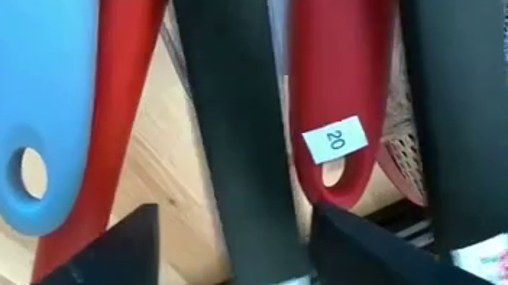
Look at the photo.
Ranking the objects by how close they appear to the image's bottom edge, closest first, does the black handle seen at (232, 151) rank above the blue handle seen at (36, 51)?
A) no B) yes
B
If a tool sweeps the black handle seen at (232, 151) rightward in the camera image, does the black handle seen at (232, 151) get closer to the blue handle seen at (36, 51)?
A) no B) yes
A
Suppose a straight sweep across the picture passes the black handle seen at (232, 151) and then the blue handle seen at (36, 51). Does it end on the right or left side?
A) right B) left
B
